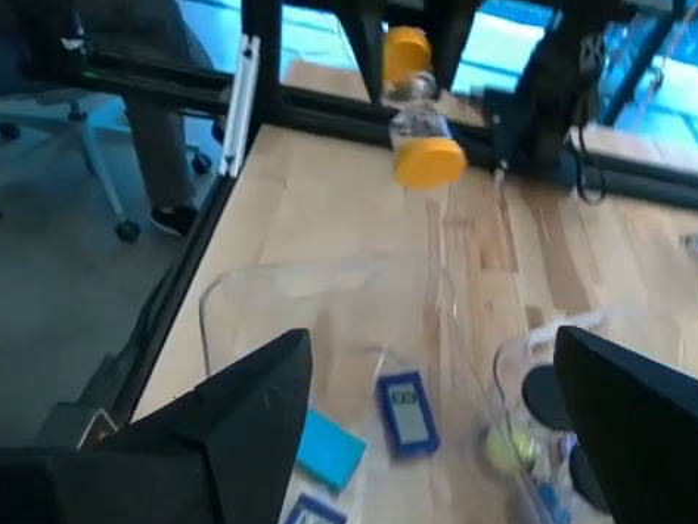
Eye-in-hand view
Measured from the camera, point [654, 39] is 84.9 inches away.
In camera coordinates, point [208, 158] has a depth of 70.2 inches.
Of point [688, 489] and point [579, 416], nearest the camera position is point [688, 489].
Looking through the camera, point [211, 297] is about 17.0 inches away.
